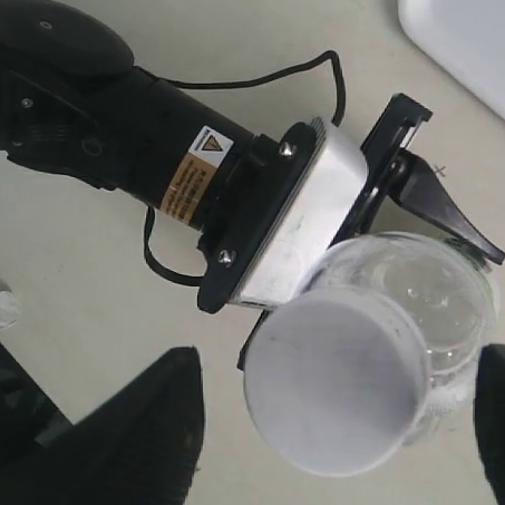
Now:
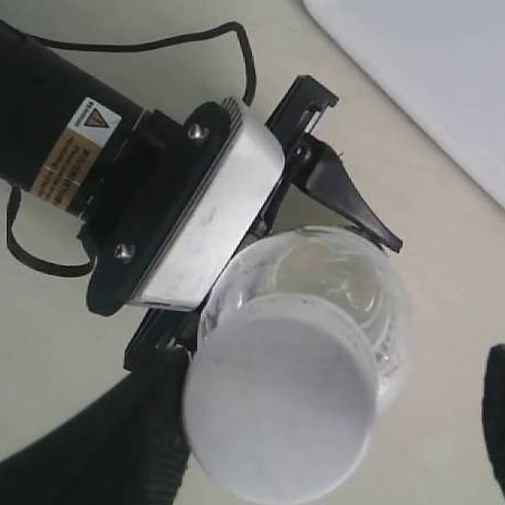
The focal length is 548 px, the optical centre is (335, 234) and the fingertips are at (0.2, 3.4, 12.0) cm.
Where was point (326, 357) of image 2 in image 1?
[366, 340]
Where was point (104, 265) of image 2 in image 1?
[212, 270]
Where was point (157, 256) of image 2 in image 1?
[253, 261]
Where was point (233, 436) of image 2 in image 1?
[286, 406]
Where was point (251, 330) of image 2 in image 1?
[302, 312]
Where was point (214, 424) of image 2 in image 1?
[270, 392]
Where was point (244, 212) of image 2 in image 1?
[330, 220]
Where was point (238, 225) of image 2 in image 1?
[324, 233]
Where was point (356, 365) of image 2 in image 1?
[395, 349]
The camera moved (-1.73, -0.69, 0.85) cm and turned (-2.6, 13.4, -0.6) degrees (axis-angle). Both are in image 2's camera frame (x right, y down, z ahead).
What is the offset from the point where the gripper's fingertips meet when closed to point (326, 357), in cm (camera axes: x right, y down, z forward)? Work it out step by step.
Same point in image 1: (366, 340)
Lens distortion: small
With the camera's turn undone = (366, 340) rotated by (2.6, -13.4, 0.6) degrees = (236, 315)
Shift in x = 236 - 326 = -90 px
Pixels from centre = 236 - 335 = -99 px
Depth = (focal length * move right - pixels from centre * move ahead) / shift = (548 * (-1.73) - (-99) * 0.85) / (-90) = (-948.04 - (-84.15)) / (-90) = -863.89 / (-90) = 9.6 cm
Right of the camera = (x - centre x) * depth / focal length = (326 - 335) * 9.6 / 548 = -0.2 cm
Down from the camera = (y - centre y) * depth / focal length = (357 - 234) * 9.6 / 548 = 2.2 cm
Offset = (right, down, depth) - fingertips = (-0.2, 2.2, 9.6) - (0.2, 3.4, 12.0) = (-0.4, -1.2, -2.4) cm
Would closing now pinch that exact spot? no
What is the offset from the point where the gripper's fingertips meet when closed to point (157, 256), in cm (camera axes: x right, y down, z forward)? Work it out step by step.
Same point in image 1: (253, 261)
Lens distortion: small
With the camera's turn undone = (253, 261) rotated by (2.6, -13.4, 0.6) degrees = (115, 235)
Shift in x = 115 - 157 = -42 px
Pixels from centre = 115 - 335 = -220 px
Depth = (focal length * move right - pixels from centre * move ahead) / shift = (548 * (-1.73) - (-220) * 0.85) / (-42) = (-948.04 - (-187)) / (-42) = -761.04 / (-42) = 18.1 cm
Right of the camera = (x - centre x) * depth / focal length = (157 - 335) * 18.1 / 548 = -5.9 cm
Down from the camera = (y - centre y) * depth / focal length = (256 - 234) * 18.1 / 548 = 0.7 cm
Offset = (right, down, depth) - fingertips = (-5.9, 0.7, 18.1) - (0.2, 3.4, 12.0) = (-6.1, -2.7, 6.1) cm
Would closing now pinch that exact spot? no
